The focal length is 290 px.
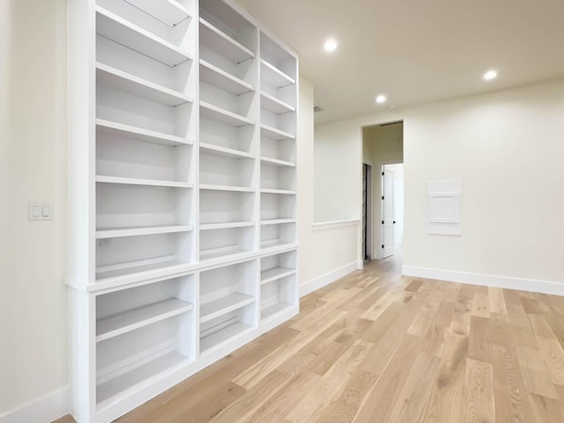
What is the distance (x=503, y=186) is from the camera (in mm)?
4289

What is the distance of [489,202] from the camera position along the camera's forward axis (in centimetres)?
438

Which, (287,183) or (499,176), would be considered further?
(499,176)

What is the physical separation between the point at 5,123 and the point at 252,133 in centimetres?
170

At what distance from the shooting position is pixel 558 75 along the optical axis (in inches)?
150

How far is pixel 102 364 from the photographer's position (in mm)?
1907

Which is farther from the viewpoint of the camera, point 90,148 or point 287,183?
point 287,183

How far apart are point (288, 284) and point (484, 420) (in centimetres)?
204

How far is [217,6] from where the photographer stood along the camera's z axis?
2.45 m

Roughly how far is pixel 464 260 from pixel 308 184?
2.85 meters

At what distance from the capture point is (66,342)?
1766mm

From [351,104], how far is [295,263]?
3060 mm

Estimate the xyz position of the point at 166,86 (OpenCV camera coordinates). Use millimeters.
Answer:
(-889, -965, 2229)

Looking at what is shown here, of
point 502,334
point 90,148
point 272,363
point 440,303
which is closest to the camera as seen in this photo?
point 90,148

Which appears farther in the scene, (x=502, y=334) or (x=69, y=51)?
(x=502, y=334)

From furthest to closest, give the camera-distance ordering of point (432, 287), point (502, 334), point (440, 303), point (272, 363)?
point (432, 287) → point (440, 303) → point (502, 334) → point (272, 363)

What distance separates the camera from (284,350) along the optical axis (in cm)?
248

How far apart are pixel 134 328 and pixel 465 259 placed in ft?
15.6

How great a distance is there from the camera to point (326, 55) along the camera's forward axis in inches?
132

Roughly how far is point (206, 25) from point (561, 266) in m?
5.23

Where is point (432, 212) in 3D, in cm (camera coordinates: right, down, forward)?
(253, 2, 483)

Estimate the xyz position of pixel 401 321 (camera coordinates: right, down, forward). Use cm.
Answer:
(128, 118, 310)

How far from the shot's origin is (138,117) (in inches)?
81.1
